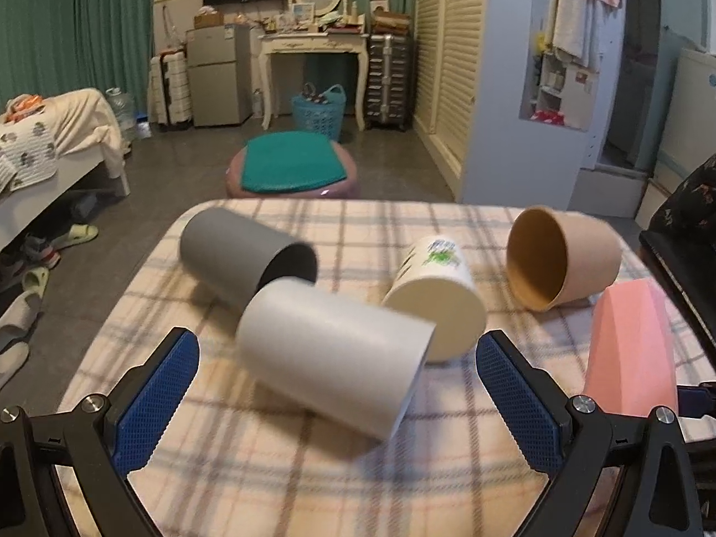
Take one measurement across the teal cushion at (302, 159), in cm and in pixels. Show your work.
Actual size ≈ 18.0 cm
Endpoints: (244, 165), (337, 157)
Apparent size = sqrt((337 - 244)^2 + (165 - 157)^2) = 93 px
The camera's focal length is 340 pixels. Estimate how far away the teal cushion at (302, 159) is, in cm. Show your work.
Depth = focal length * actual size / apparent size = 340 * 18.0 / 93 = 65.8 cm
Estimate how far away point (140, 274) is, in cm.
29.4
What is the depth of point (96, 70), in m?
2.501
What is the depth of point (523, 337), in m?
0.235
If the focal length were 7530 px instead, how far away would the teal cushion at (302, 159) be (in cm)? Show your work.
Depth = focal length * actual size / apparent size = 7530 * 18.0 / 93 = 1457.4 cm
